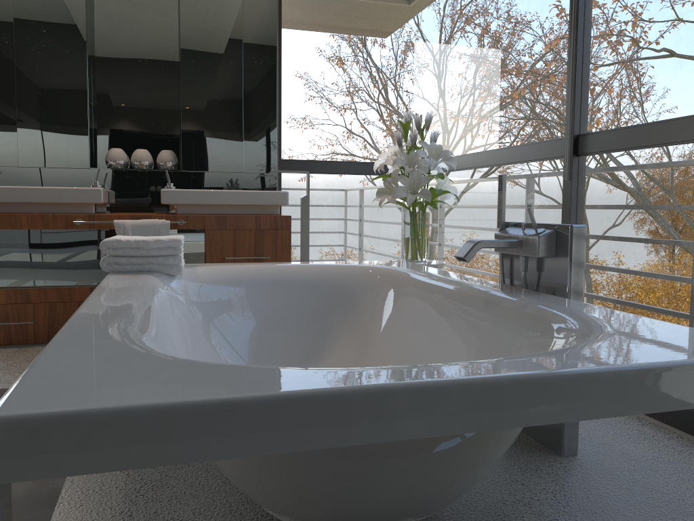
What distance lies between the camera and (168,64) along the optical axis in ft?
13.1

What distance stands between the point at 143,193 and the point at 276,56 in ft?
4.11

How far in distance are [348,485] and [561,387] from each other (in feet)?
1.47

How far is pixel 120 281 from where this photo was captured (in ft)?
6.60

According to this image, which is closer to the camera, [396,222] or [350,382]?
[350,382]

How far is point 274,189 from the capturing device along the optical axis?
405 centimetres

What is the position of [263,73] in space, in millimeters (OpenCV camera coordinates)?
(-549, -1195, 3976)

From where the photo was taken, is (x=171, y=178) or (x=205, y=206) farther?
(x=171, y=178)

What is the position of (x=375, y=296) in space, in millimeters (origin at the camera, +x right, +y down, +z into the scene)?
(122, 178, 2538)

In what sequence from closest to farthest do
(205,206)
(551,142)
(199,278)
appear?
(199,278)
(551,142)
(205,206)

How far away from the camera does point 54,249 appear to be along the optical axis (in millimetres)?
3316

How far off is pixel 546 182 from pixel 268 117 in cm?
206

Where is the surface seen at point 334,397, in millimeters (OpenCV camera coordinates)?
(-18, 200, 842)

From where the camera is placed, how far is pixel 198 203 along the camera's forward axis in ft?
11.6

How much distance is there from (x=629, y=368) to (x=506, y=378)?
0.23 m

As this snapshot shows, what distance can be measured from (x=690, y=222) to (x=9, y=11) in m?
12.4

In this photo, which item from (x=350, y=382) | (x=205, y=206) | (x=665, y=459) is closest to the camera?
(x=350, y=382)

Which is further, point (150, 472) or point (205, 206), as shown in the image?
point (205, 206)

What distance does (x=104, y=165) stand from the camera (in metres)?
3.94

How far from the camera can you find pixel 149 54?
397 cm

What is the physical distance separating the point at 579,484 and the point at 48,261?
2882 millimetres

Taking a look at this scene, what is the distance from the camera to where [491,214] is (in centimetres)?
511

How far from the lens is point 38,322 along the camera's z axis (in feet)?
10.7
